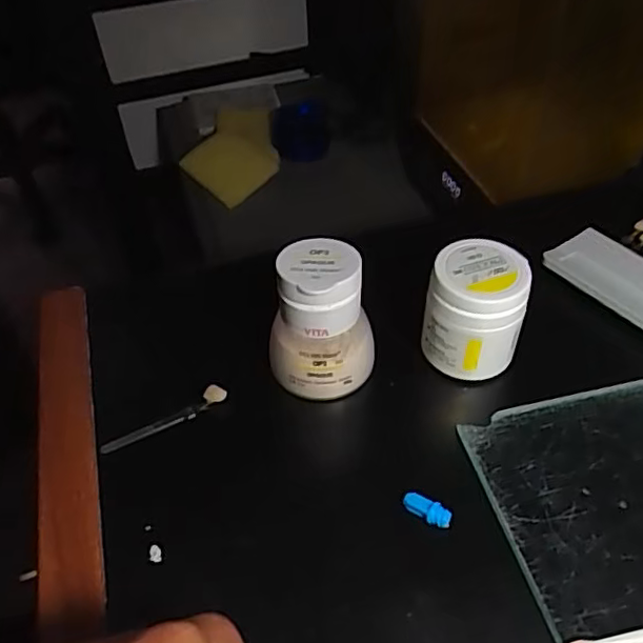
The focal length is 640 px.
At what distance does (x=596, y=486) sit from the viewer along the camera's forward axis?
263mm

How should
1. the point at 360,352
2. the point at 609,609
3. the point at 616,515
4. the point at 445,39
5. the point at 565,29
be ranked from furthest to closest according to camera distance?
the point at 445,39 > the point at 565,29 > the point at 360,352 > the point at 616,515 > the point at 609,609

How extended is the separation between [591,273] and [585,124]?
0.388 m

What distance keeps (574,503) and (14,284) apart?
1.024m

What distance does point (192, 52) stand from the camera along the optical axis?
906 mm

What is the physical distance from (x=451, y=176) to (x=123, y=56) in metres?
0.528

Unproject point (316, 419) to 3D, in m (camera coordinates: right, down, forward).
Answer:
(-0.002, 0.046, 0.304)

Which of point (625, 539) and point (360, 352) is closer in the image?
point (625, 539)

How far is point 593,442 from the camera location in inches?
10.88

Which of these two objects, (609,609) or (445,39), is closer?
(609,609)

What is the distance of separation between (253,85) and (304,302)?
2.434ft

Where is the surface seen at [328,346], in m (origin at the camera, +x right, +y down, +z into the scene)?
(0.003, 0.011, 0.287)

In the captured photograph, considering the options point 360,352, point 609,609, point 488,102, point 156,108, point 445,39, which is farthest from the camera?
point 156,108

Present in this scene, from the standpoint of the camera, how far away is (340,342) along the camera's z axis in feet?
0.941

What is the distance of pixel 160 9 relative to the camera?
2.742ft

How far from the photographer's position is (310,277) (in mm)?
266

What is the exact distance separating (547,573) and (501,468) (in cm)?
4.5

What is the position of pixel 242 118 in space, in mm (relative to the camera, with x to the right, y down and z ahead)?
(-101, -260, 823)

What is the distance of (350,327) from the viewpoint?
0.284m

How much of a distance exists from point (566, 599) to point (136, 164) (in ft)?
3.211

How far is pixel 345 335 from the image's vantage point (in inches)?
11.25

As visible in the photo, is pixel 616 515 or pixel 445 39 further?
pixel 445 39

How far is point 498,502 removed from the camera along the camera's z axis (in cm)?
26.0
